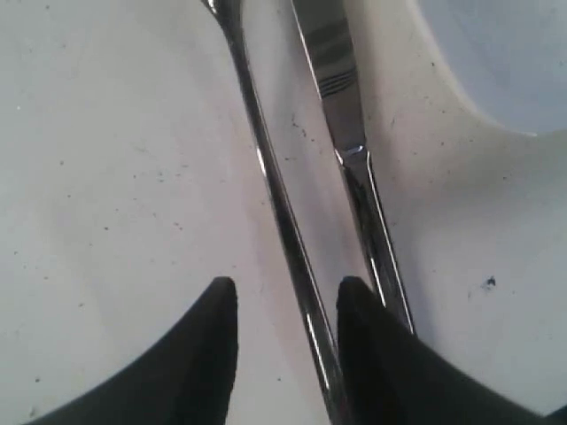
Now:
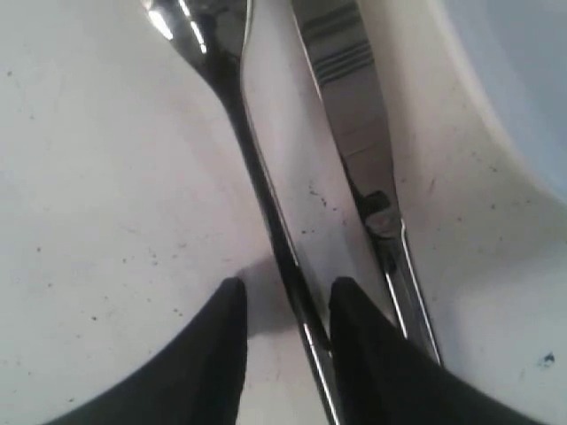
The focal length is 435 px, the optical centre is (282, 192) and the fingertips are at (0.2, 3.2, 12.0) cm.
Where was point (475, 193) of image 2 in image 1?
[428, 131]
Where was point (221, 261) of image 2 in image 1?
[217, 181]
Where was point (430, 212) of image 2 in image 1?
[391, 146]
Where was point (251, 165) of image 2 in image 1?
[248, 102]
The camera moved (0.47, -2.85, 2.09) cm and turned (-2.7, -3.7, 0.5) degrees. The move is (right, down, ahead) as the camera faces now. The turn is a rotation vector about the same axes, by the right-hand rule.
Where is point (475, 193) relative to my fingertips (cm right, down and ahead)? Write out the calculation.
Same point in image 1: (428, 131)
Lens distortion: small
Corrected for the turn = (428, 131) rotated by (2.7, 3.7, -0.5) degrees = (461, 107)
Parallax in y = 107 − 193 = -86 px
Pixels from centre = 107 − 192 = -85 px
Depth = (focal length × move down − pixels from centre × move ahead) ÷ parallax = (435 × (-2.85) − (-85) × 2.09) ÷ (-86) = (-1239.75 − (-177.65)) ÷ (-86) = -1062.1 ÷ (-86) = 12.3 cm
Right of the camera = (x − centre x) × depth ÷ focal length = (475 − 282) × 12.3 ÷ 435 = 5.5 cm
Down from the camera = (y − centre y) × depth ÷ focal length = (193 − 192) × 12.3 ÷ 435 = 0.0 cm
Offset = (right, down, depth) − fingertips = (5.5, 0.0, 12.3) − (0.2, 3.2, 12.0) = (5.3, -3.2, 0.3) cm
Between the fingers? no
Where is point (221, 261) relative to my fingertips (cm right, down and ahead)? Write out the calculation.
Same point in image 1: (217, 181)
Lens distortion: small
Corrected for the turn = (217, 181) rotated by (2.7, 3.7, -0.5) degrees = (245, 161)
Parallax in y = 161 − 261 = -100 px
Pixels from centre = 161 − 192 = -31 px
Depth = (focal length × move down − pixels from centre × move ahead) ÷ parallax = (435 × (-2.85) − (-31) × 2.09) ÷ (-100) = (-1239.75 − (-64.79)) ÷ (-100) = -1174.96 ÷ (-100) = 11.7 cm
Right of the camera = (x − centre x) × depth ÷ focal length = (221 − 282) × 11.7 ÷ 435 = -1.6 cm
Down from the camera = (y − centre y) × depth ÷ focal length = (261 − 192) × 11.7 ÷ 435 = 1.9 cm
Offset = (right, down, depth) − fingertips = (-1.6, 1.9, 11.7) − (0.2, 3.2, 12.0) = (-1.8, -1.3, -0.3) cm
Between the fingers? maybe
